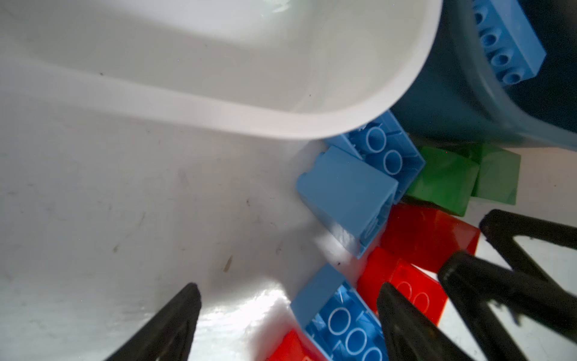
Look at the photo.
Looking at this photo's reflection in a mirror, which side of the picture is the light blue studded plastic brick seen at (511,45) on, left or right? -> Left.
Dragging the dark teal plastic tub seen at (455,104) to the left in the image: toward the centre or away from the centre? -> Toward the centre.
